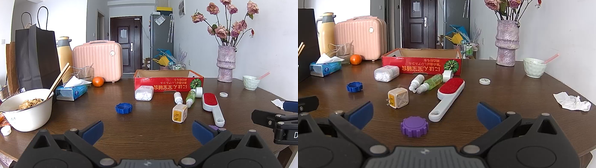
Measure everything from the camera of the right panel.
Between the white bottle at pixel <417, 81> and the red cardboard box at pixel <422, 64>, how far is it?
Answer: The vector from the red cardboard box at pixel <422, 64> to the white bottle at pixel <417, 81> has a length of 0.14 meters.
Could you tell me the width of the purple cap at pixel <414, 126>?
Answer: From the image, the width of the purple cap at pixel <414, 126> is estimated at 0.05 meters.
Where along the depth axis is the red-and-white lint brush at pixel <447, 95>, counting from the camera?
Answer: The red-and-white lint brush at pixel <447, 95> is at a depth of 0.40 meters.
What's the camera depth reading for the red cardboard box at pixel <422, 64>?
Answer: The red cardboard box at pixel <422, 64> is at a depth of 0.62 meters.
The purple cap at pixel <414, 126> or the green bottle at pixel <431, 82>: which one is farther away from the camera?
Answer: From the camera's viewpoint, the farther of the purple cap at pixel <414, 126> and the green bottle at pixel <431, 82> is the green bottle.
